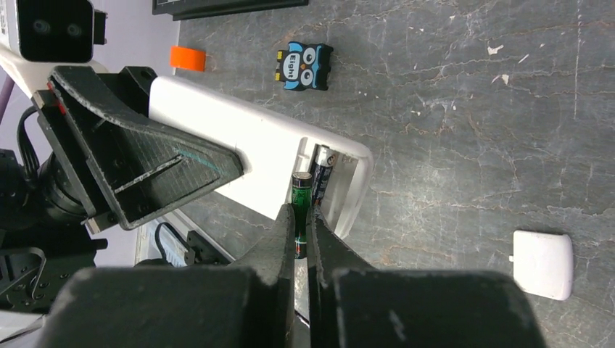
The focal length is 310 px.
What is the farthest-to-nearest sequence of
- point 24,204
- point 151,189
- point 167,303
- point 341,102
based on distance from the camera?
point 341,102, point 24,204, point 151,189, point 167,303

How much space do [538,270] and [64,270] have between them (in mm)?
376

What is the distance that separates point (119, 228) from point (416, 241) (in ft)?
2.128

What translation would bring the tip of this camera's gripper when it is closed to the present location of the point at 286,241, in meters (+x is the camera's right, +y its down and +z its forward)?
(-0.004, 0.004, -0.052)

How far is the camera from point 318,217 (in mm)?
126

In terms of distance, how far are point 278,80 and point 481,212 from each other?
0.260 meters

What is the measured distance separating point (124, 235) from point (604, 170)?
0.799 meters

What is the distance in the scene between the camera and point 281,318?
0.054 m

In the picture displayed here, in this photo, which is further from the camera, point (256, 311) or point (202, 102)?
point (202, 102)

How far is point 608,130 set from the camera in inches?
8.31

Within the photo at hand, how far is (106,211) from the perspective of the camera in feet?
0.611

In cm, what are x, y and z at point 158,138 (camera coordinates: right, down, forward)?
(-8.1, -2.0, 17.2)

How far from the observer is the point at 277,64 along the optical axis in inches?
15.76

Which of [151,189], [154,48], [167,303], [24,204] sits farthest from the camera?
[154,48]

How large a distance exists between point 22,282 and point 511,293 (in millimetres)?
328

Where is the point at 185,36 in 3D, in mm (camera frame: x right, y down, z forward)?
(-207, -237, 534)

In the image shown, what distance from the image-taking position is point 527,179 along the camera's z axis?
24.2 cm

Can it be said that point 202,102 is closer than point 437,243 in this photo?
Yes

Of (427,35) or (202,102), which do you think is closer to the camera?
(202,102)

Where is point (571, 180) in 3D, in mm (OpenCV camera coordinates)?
(193, 4, 225)

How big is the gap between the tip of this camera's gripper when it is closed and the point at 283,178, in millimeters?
19

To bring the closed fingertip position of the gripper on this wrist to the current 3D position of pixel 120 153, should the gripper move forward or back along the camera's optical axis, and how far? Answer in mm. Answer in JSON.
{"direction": "forward", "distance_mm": 35}

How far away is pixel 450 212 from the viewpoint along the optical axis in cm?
28.1

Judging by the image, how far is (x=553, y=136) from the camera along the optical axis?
9.04 inches

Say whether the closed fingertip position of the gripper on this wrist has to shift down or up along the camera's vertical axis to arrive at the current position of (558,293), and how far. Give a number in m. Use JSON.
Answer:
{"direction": "down", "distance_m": 0.071}

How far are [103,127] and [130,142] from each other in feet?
0.061

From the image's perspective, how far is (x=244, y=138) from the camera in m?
0.160
